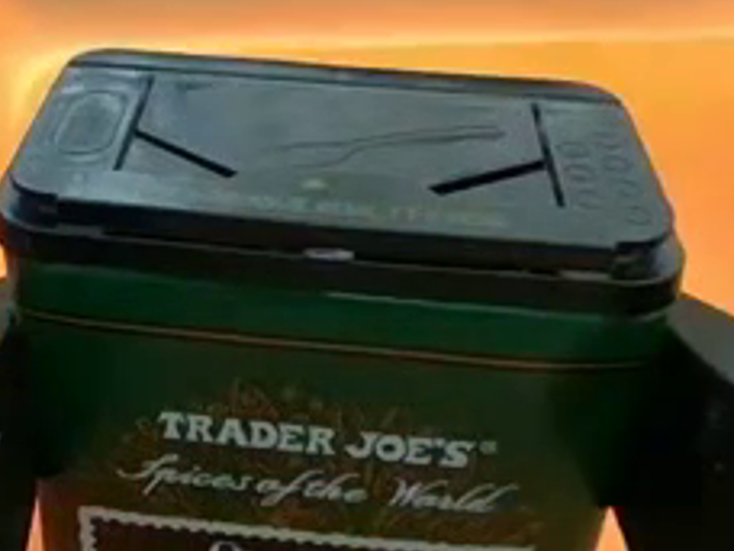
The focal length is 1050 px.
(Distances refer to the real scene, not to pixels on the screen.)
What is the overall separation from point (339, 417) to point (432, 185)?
0.070 feet

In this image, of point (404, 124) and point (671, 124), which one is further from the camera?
point (671, 124)

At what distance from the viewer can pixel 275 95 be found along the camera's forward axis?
95 mm

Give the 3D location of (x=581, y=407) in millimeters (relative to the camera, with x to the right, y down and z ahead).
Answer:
(17, 11, 91)

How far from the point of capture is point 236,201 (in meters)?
0.082

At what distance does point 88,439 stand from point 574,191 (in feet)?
0.154

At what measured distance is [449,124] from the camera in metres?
0.093

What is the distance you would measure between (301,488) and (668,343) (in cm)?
3.5

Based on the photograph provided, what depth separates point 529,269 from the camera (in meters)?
0.083

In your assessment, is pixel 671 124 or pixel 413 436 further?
pixel 671 124

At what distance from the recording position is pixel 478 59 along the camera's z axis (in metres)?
0.237

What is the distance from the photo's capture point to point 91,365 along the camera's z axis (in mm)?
88

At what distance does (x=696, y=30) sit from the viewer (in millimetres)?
248

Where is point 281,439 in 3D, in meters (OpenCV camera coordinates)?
(-0.008, 0.014, 0.093)

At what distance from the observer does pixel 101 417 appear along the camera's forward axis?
0.092m

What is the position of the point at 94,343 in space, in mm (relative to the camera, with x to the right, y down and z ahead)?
(-23, 6, 87)

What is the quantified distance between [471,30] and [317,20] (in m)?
0.036

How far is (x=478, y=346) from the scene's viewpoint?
0.087m

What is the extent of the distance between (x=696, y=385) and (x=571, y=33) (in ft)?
0.541

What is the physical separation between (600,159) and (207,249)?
35 millimetres
